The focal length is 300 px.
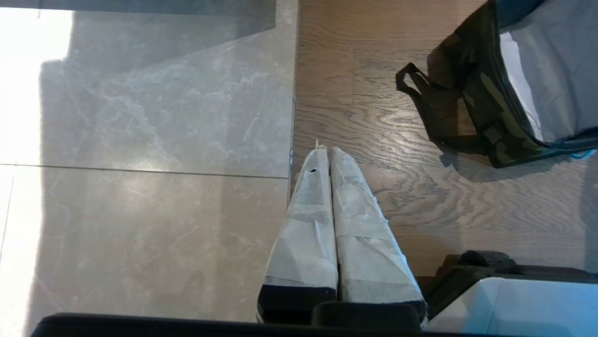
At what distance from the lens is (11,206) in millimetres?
626

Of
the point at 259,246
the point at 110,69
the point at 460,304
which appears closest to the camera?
the point at 460,304

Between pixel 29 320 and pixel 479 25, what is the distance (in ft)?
3.366

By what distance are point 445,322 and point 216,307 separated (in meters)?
0.420

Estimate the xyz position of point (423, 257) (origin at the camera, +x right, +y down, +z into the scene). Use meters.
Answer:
(0.244, 0.170, 0.598)

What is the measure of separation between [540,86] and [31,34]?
1.111m

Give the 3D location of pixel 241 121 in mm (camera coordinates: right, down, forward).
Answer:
(-129, -110, 629)

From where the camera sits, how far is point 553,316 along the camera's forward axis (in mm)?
352

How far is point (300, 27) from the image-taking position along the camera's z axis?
65.0 centimetres

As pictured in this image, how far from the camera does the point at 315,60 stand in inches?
25.33

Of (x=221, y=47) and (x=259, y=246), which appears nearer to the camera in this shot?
(x=259, y=246)

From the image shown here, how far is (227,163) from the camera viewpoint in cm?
61.8

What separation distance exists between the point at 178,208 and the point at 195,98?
0.238 meters

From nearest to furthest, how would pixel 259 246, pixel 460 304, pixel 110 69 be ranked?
1. pixel 460 304
2. pixel 259 246
3. pixel 110 69

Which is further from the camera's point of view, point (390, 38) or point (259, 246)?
point (390, 38)

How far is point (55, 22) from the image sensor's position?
2.162 feet

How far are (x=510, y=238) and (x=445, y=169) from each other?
18.7 centimetres

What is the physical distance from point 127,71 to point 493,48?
0.712 metres

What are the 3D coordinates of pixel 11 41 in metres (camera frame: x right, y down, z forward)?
(-0.650, -0.295, 0.657)

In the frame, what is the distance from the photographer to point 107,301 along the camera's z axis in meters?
0.595

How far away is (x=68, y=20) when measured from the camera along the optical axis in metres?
0.659

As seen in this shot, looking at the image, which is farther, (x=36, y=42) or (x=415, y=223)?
(x=36, y=42)

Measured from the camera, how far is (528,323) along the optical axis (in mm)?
352
